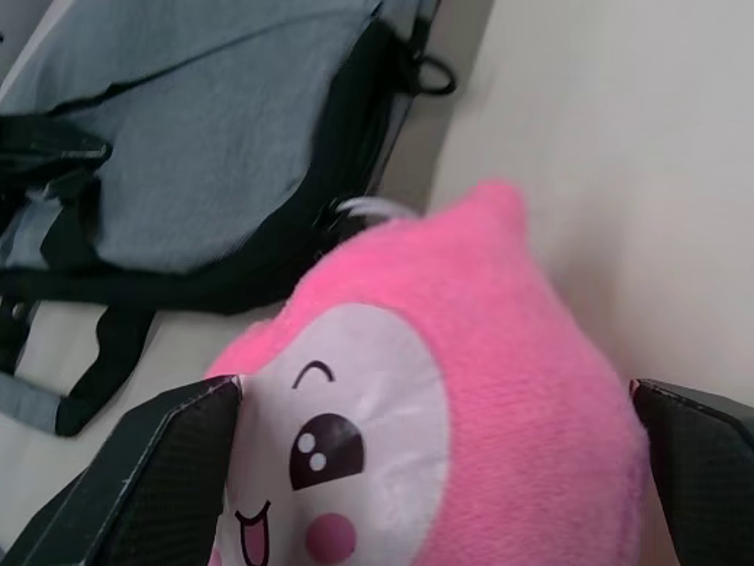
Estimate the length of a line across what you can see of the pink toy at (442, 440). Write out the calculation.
Real size ≈ 6.7 cm
Edge pixels: (235, 440), (645, 440)
Apparent size = 645 - 235 = 410 px
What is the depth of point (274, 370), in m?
0.10
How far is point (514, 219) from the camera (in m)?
0.10
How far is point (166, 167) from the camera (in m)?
0.21
